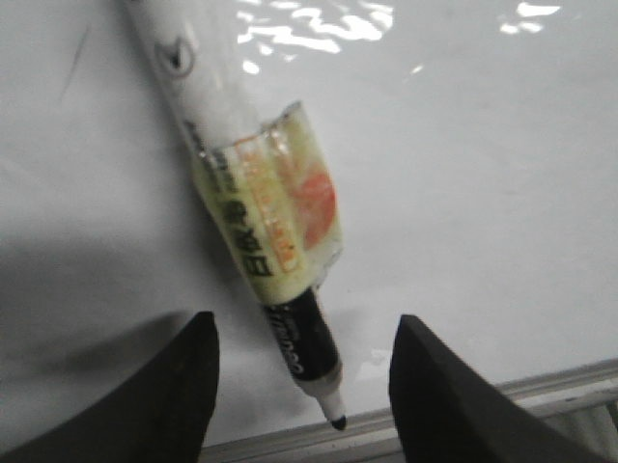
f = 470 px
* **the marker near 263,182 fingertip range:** 4.4 cm
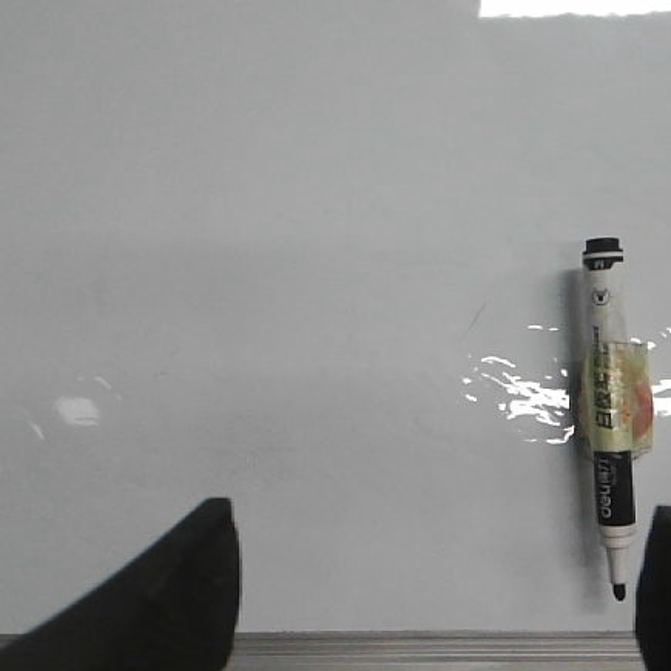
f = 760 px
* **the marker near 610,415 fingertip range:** 18.0 cm
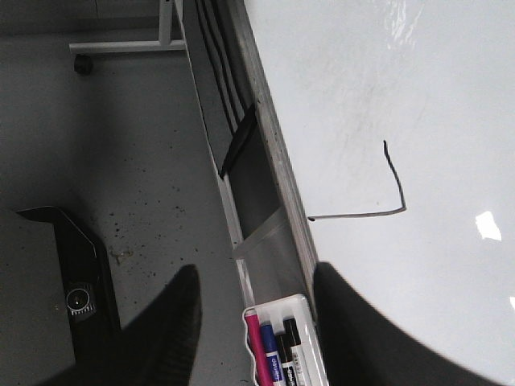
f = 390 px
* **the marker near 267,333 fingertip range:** 39.9 cm
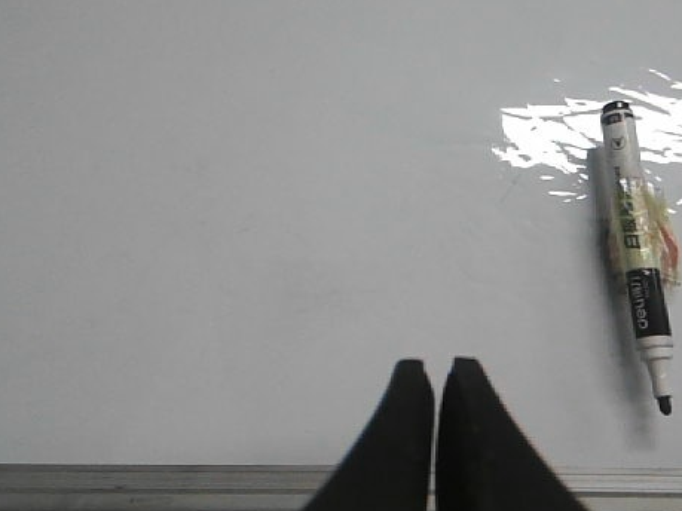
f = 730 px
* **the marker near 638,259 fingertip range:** 20.0 cm
